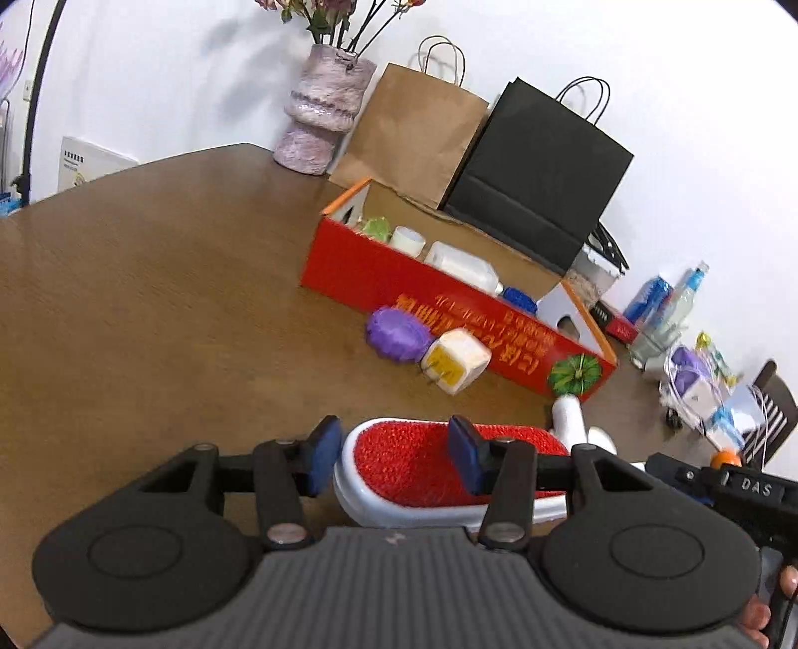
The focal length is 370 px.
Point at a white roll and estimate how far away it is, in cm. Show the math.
Pixel: (405, 239)
Opposite edges: (393, 234), (422, 248)
Size in the image = √((422 − 393)² + (248 − 234)²) = 32 px
Actual size ≈ 4.3 cm
Distance = focal length × actual size / size in the image = 370 × 4.3 / 32 = 49.7 cm
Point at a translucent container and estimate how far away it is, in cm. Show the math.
Pixel: (455, 262)
Opposite edges: (429, 250), (500, 283)
Size in the image = √((500 − 429)² + (283 − 250)²) = 78 px
Actual size ≈ 10.0 cm
Distance = focal length × actual size / size in the image = 370 × 10.0 / 78 = 47.4 cm
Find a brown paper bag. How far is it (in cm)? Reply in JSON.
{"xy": [419, 123], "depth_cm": 58.4}
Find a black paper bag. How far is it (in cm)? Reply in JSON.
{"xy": [536, 183], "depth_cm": 56.4}
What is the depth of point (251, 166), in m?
0.54
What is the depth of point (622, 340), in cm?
69.3
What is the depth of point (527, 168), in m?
0.55
